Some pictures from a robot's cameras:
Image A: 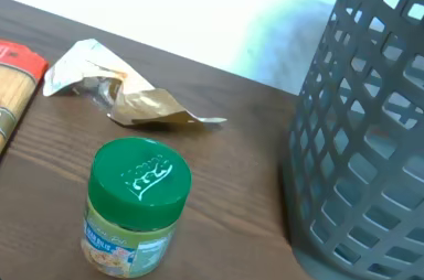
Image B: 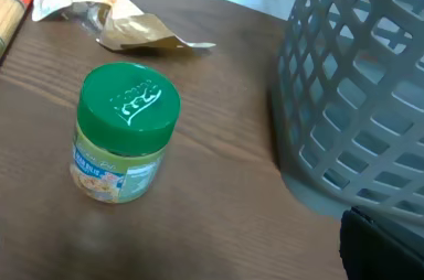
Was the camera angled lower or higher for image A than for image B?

Higher.

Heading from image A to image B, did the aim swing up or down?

Down.

